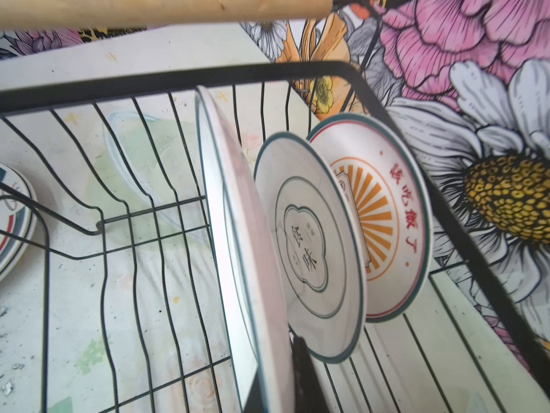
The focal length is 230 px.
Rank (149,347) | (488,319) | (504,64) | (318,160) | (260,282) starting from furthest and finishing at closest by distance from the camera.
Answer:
(488,319) → (149,347) → (504,64) → (318,160) → (260,282)

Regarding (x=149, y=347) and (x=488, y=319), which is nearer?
(x=149, y=347)

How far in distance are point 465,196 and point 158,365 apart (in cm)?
37.0

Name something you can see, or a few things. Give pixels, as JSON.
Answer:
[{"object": "blurred wooden handle", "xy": [140, 10]}]

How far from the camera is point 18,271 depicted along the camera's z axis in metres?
0.26

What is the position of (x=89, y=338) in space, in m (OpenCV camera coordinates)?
(-0.187, 0.125, 0.236)

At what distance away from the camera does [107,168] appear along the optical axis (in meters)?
0.32

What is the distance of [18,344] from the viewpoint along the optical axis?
229 mm

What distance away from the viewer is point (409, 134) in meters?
0.28

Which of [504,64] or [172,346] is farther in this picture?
[172,346]

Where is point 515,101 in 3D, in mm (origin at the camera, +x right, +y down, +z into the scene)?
(203, -83, 190)

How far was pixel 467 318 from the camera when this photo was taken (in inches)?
10.98

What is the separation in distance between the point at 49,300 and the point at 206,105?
29.1 cm

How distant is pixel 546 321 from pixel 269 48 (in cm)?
54.7

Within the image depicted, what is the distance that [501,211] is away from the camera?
0.23 m

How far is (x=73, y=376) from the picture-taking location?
8.71 inches

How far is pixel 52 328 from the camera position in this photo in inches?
9.32

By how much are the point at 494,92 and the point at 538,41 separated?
0.121 ft
